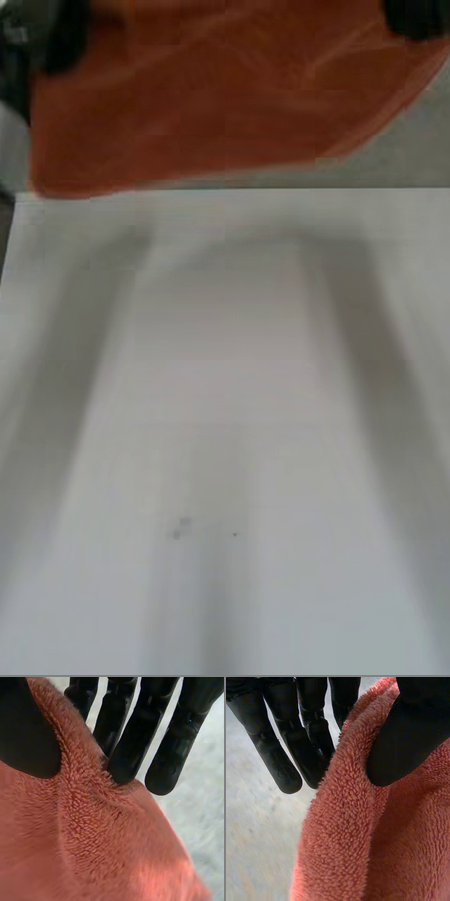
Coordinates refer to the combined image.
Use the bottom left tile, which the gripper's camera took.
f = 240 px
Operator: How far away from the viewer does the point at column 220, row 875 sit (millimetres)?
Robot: ~546 mm
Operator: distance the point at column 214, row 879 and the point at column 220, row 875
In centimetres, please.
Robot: ~2 cm
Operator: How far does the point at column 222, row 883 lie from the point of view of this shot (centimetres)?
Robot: ~54 cm
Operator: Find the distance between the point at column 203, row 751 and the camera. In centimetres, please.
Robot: ~68 cm
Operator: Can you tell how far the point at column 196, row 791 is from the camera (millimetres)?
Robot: ~633 mm
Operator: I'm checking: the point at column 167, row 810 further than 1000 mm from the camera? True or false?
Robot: False
